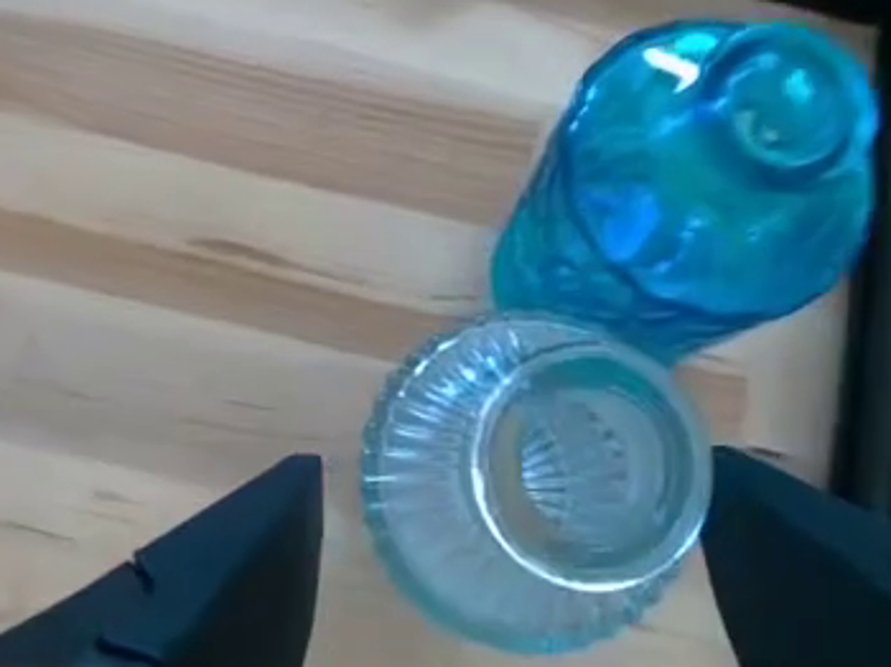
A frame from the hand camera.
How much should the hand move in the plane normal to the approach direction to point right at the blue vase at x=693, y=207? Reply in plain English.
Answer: Move the gripper 1.4 inches right and 1.0 inches up.
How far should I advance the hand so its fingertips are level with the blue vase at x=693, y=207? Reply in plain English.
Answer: Approx. 2.2 inches.
